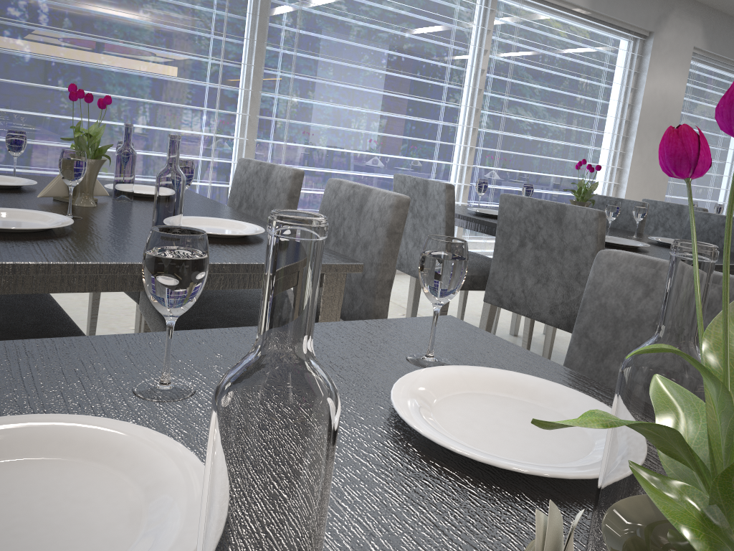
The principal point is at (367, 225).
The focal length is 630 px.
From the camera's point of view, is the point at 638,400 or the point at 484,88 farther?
the point at 484,88

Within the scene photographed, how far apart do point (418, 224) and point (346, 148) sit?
1890mm

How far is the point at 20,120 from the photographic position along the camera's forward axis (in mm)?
3132

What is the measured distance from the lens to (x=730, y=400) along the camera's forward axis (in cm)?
19

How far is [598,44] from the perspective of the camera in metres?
5.34

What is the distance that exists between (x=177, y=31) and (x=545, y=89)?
2.95 m

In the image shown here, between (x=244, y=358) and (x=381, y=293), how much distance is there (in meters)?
1.16

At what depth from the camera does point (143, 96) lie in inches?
135

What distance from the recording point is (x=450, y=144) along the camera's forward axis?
466cm

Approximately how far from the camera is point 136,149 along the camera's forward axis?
3456 mm

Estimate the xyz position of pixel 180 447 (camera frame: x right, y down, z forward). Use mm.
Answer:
(-124, 147, 421)

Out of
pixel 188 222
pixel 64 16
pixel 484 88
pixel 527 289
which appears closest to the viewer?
pixel 188 222

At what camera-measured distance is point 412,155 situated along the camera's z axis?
4.48 m

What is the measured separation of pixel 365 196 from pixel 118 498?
1.15 metres

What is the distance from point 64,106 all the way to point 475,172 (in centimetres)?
287

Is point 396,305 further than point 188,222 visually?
Yes

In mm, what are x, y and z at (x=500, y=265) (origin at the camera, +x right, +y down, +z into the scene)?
(444, 134, 2106)

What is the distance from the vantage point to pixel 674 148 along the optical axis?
0.82 ft

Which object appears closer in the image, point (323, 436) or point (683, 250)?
point (323, 436)

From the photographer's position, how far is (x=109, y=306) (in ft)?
9.25

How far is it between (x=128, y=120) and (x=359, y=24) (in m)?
1.58

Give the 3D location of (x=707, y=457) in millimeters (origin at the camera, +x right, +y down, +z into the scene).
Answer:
(123, 84, 230)

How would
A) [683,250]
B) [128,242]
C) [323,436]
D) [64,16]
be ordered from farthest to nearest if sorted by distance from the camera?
[64,16] > [128,242] > [683,250] > [323,436]
